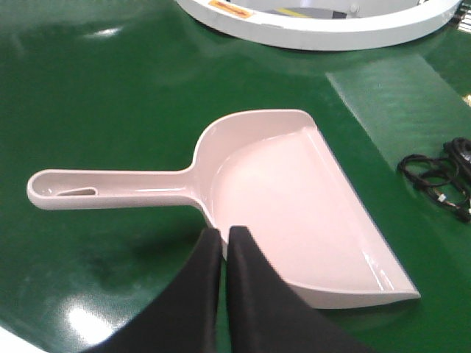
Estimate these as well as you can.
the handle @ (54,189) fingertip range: 8 inches
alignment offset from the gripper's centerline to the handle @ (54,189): left by 5 inches; down by 2 inches
